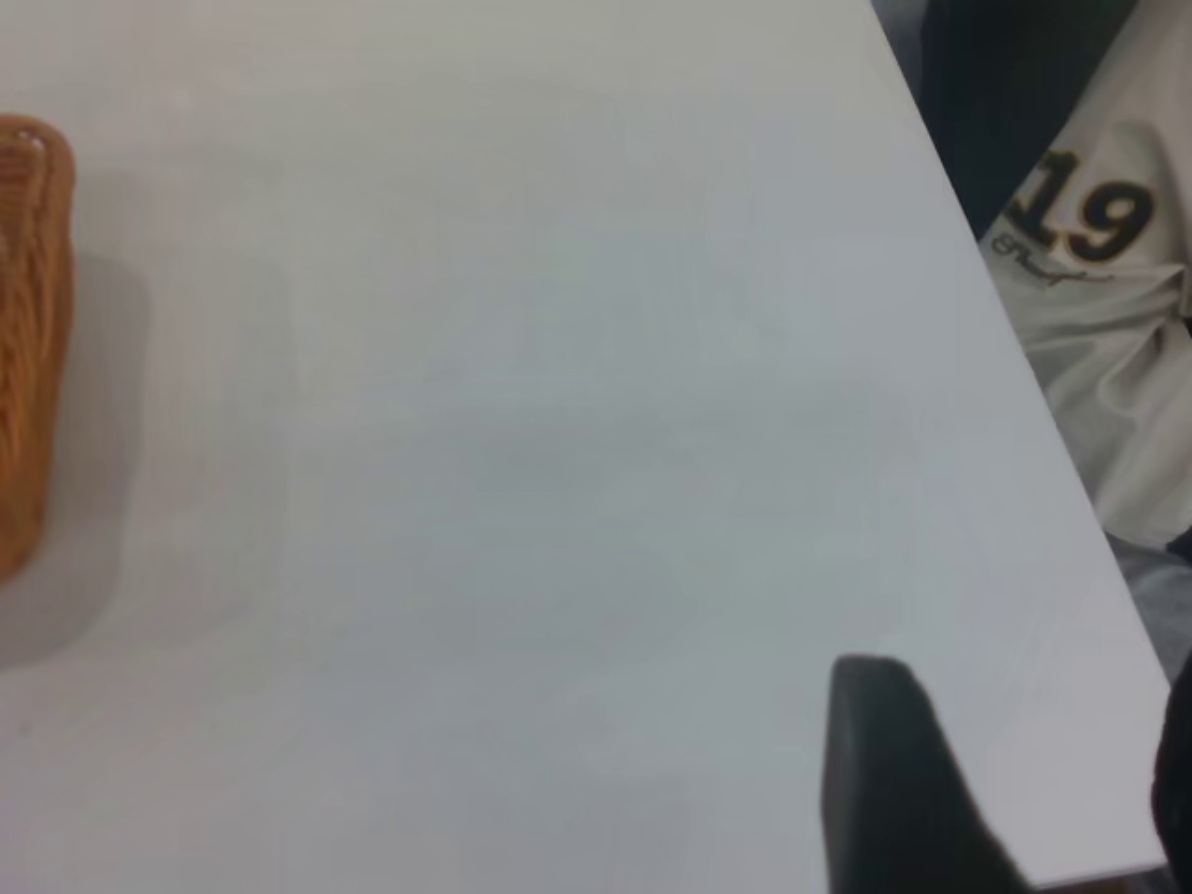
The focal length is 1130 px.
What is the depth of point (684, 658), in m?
0.446
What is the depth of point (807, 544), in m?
0.477
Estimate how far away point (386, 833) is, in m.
0.405
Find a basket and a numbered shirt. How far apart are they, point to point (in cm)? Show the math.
Basket: pixel (34, 153), depth ~ 45.6 cm
Numbered shirt: pixel (1086, 252), depth ~ 63.2 cm
Difference in the image plane ~ 49.6 cm
Depth difference = 63.2 - 45.6 = 17.6 cm
Total distance = sqrt(difference in the image plane**2 + depth difference**2) = sqrt(49.6**2 + 17.6**2) = 52.6 cm
